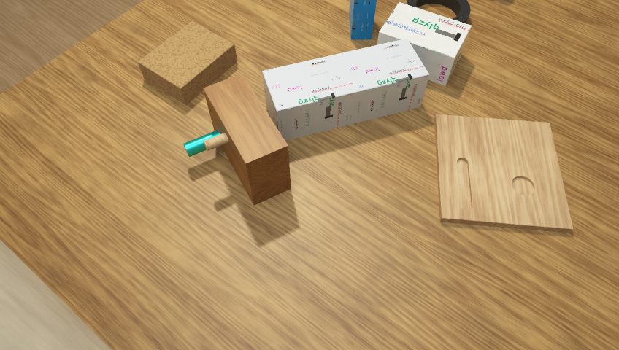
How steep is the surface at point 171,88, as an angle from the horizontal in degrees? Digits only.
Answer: 90
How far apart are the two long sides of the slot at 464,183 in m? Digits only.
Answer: 0.016
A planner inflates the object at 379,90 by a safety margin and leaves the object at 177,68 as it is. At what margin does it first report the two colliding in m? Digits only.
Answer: 0.095
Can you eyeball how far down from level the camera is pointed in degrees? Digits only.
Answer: 57
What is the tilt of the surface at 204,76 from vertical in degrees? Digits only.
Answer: 0
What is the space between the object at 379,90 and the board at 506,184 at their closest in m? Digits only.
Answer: 0.029
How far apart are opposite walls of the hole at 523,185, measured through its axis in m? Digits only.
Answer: 0.031
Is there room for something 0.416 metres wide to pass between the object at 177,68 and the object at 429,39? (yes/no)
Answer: no
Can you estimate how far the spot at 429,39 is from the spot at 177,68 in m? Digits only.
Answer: 0.385
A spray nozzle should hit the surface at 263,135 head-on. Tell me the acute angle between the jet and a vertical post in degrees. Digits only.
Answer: 0
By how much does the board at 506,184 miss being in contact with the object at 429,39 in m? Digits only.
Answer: 0.068
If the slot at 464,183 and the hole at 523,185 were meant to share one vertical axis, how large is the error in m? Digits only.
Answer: 0.078
